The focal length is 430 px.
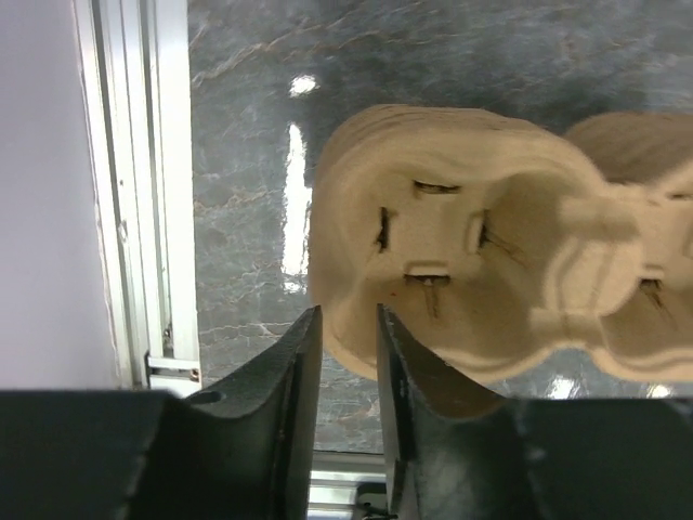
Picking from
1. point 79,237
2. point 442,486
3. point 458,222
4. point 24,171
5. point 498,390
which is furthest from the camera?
point 498,390

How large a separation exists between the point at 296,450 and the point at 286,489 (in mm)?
12

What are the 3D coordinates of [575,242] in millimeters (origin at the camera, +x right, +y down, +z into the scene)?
(81, -7, 153)

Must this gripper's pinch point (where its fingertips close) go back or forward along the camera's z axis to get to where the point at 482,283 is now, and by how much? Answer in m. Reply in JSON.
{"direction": "forward", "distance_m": 0.047}

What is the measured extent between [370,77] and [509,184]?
0.10 metres

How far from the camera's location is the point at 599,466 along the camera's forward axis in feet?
0.10

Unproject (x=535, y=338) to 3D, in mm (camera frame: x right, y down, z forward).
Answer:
(76, 32, 175)

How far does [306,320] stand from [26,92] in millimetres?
206

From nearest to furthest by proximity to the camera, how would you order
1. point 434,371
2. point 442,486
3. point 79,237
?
1. point 442,486
2. point 434,371
3. point 79,237

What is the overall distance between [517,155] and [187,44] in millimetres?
181

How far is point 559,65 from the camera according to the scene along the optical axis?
23.1 centimetres

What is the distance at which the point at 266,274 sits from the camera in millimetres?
277

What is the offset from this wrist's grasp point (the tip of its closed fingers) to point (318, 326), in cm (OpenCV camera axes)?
(-1.0, 0.3, -0.9)

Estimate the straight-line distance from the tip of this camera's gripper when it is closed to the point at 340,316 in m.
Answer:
0.01

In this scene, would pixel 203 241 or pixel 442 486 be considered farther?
pixel 203 241

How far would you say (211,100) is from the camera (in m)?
0.23

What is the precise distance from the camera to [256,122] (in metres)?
0.24

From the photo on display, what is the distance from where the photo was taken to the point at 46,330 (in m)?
0.26

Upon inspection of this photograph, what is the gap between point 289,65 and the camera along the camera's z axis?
8.87 inches

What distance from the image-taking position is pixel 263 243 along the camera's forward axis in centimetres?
26.8

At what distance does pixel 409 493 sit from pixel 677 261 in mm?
203

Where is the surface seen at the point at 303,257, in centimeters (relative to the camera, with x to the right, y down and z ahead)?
(-3.1, -0.3, 27.3)

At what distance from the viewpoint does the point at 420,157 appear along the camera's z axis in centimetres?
13.5

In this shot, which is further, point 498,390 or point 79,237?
point 498,390

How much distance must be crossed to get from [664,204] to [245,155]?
21.3 cm

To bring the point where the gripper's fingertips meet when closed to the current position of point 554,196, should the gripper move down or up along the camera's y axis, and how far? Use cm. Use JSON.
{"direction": "up", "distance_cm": 4.2}
